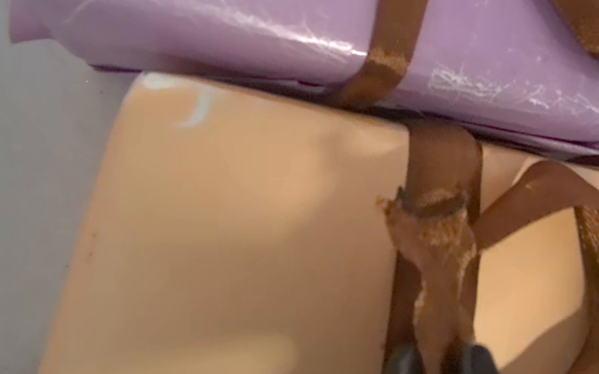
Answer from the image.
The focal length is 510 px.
### Note to self: check how much farther the spot at (7, 18) is from the camera than the spot at (357, 182). Give it in centimetres.
4.8

### Note to self: check how much farther the spot at (34, 89) is from the camera than the spot at (145, 310). Give it in centimetres.
5.7

### Note to self: check how much farther the spot at (67, 132) is from the camera than the spot at (377, 293). Give it in centimetres.
5.1

### what is distance of the spot at (102, 367) to the camera
Give it in centimetres.
10.3

### How far off is the spot at (102, 367) from the spot at (145, 310) in centimetres?
0.9

